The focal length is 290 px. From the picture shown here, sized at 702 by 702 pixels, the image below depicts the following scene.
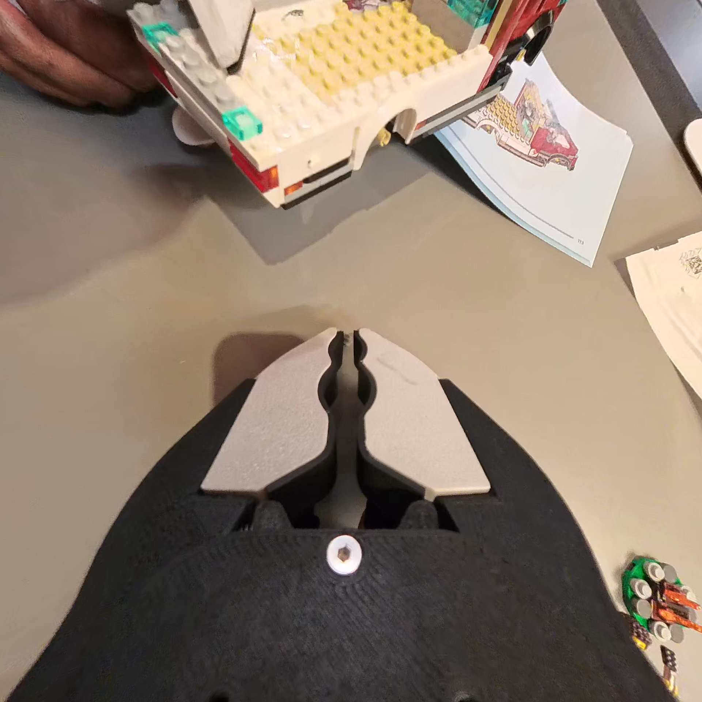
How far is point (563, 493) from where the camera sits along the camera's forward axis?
153 millimetres

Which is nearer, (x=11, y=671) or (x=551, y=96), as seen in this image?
(x=11, y=671)

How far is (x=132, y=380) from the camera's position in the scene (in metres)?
0.138

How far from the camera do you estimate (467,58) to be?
0.372 feet

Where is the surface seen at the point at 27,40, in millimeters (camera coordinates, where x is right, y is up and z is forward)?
(-132, 127, 120)

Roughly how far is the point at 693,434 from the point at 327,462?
23.0 centimetres

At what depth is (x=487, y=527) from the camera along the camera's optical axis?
0.057 m

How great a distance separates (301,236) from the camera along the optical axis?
16.9 centimetres

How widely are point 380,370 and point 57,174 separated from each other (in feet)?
0.669

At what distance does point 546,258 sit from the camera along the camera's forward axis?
19.0 cm

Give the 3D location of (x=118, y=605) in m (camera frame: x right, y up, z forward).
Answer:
(-0.037, -0.041, 0.047)

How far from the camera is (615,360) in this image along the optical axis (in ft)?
0.584

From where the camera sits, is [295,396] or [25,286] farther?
[25,286]

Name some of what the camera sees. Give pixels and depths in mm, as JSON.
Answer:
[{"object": "toy brick truck", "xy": [323, 95], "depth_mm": 98}, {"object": "plain grey table", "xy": [152, 265], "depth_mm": 153}]

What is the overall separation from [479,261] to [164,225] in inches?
7.17

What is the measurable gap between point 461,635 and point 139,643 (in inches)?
1.76

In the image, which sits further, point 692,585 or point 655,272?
point 655,272

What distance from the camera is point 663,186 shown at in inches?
8.70
